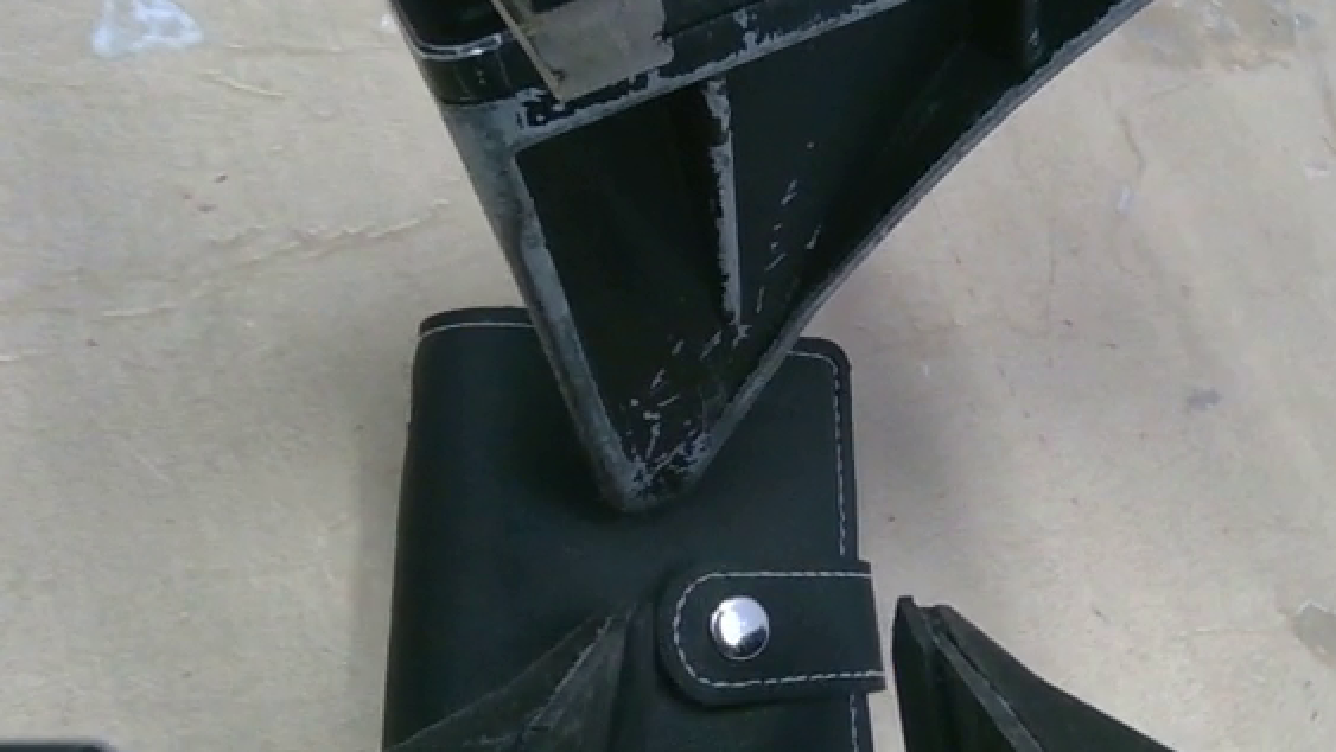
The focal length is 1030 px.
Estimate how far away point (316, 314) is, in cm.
18.0
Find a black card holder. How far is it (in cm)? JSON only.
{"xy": [525, 561], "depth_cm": 15.7}
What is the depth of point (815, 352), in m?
0.18
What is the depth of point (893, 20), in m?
0.11
